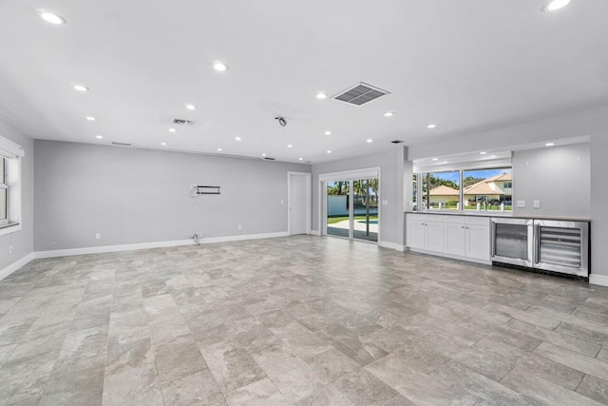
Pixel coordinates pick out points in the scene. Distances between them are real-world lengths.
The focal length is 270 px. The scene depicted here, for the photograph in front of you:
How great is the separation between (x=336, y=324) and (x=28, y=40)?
3.69 m

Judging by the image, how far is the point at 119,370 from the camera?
2.00m

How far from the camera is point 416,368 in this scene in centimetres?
202

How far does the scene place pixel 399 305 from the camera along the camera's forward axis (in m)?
3.20

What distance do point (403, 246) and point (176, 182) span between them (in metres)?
6.17

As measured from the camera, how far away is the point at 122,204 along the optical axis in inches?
261

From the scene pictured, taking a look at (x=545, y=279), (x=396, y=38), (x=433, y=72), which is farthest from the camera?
(x=545, y=279)

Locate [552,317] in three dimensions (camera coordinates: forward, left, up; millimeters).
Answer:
(2918, -2682, -1231)

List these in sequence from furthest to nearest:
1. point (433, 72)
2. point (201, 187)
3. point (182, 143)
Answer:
1. point (201, 187)
2. point (182, 143)
3. point (433, 72)

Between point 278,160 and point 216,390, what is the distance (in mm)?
7617

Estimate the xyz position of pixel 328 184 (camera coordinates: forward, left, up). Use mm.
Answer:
(9492, -851, 634)

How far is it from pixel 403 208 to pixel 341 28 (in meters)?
5.26

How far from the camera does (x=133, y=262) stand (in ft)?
17.6

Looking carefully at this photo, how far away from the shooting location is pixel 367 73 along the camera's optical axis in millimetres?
2854

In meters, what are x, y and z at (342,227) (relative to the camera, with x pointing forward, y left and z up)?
(10.03, -1.43, -0.92)

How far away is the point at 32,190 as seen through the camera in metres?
5.69

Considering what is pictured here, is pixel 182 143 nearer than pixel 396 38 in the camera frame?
No

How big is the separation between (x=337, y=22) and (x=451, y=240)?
5183 millimetres

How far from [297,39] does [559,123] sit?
4618 mm

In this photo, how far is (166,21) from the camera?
2014 millimetres

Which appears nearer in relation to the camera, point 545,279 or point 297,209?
point 545,279

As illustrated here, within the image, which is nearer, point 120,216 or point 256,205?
point 120,216

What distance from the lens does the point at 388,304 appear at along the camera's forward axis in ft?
10.6
